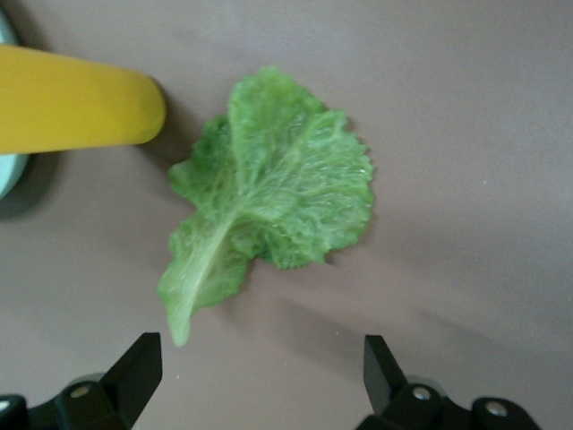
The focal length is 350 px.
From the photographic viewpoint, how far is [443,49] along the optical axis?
17.6 centimetres

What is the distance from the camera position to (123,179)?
0.834 ft

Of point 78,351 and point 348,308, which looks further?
point 78,351

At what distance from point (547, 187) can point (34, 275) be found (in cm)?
39.1

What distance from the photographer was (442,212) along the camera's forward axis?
195 millimetres

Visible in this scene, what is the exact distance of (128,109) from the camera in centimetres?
19.8

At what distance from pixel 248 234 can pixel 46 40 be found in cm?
20.1

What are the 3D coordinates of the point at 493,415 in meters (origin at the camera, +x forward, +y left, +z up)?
(0.093, -0.056, -0.054)

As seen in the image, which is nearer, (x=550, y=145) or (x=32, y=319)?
(x=550, y=145)

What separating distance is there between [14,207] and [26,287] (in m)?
0.076

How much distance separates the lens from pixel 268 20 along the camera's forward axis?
19.7 cm

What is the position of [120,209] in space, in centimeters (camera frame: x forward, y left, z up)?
(26.1, 12.8, 0.6)

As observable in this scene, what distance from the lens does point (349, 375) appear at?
0.239 metres

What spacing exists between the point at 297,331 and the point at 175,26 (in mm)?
215

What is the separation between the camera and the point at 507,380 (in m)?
0.208

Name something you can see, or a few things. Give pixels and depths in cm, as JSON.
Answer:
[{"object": "lettuce leaf", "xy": [268, 196], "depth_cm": 20.3}]

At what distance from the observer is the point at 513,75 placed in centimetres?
17.0
